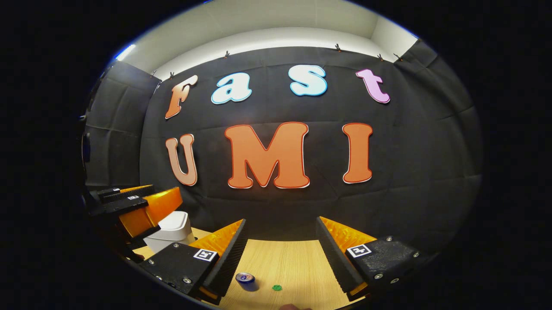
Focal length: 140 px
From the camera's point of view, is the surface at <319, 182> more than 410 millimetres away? Yes
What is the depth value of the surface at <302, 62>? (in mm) 579 millimetres
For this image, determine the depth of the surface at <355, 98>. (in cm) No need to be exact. 52 centimetres
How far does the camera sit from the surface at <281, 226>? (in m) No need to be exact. 0.59 metres
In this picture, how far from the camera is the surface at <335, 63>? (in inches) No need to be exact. 22 inches
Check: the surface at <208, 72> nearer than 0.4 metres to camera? No
